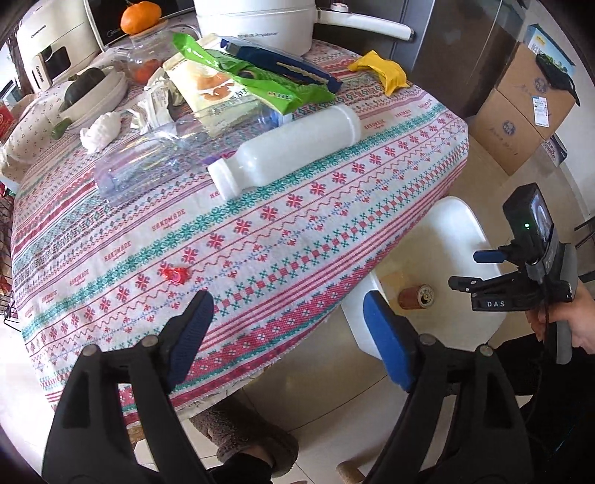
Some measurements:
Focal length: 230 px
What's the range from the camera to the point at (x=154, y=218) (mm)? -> 214mm
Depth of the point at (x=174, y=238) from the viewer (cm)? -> 20.5cm
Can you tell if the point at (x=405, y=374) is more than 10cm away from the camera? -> no
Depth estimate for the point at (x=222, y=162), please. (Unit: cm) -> 19.9cm
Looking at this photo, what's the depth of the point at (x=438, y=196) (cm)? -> 24.0cm
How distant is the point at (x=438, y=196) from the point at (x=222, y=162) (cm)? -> 25.4cm
